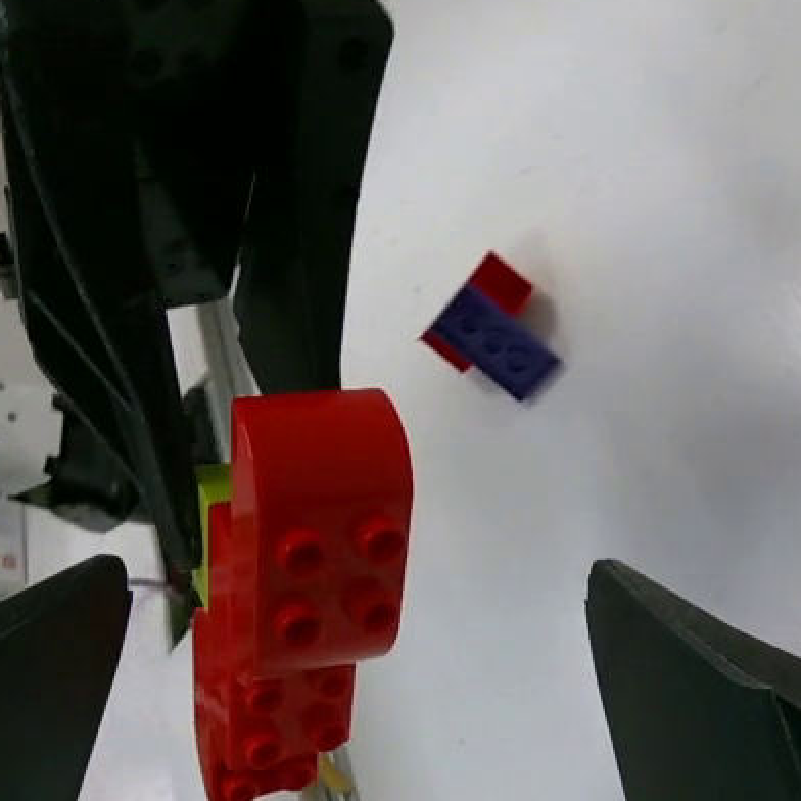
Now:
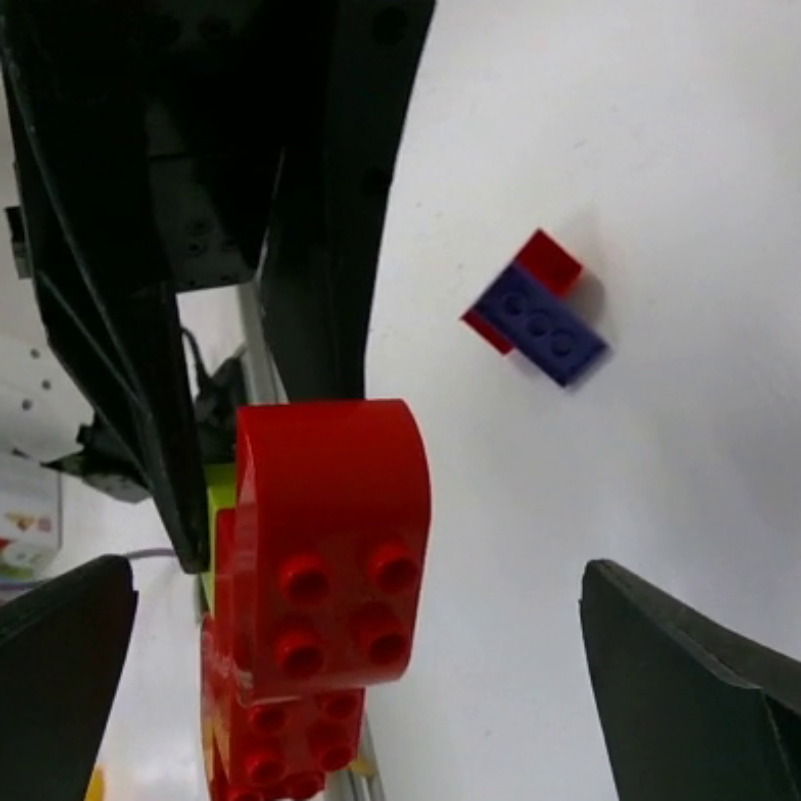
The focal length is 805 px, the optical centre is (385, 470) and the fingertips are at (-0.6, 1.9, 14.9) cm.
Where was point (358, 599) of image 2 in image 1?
[350, 572]
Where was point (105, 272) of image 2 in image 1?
[98, 283]
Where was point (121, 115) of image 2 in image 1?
[113, 139]
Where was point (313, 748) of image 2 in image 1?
[307, 731]
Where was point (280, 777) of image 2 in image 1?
[278, 759]
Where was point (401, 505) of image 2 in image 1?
[386, 482]
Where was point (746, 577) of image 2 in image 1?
[703, 572]
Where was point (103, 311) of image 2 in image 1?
[96, 321]
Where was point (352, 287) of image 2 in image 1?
[325, 296]
